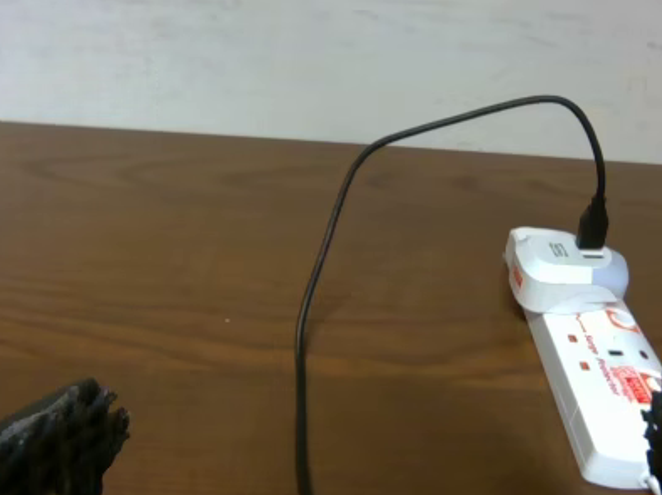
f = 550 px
The estimated width of the white adapter at column 567, row 281 is 59 mm.
End to end, the white adapter at column 567, row 281 spans about 157 mm.
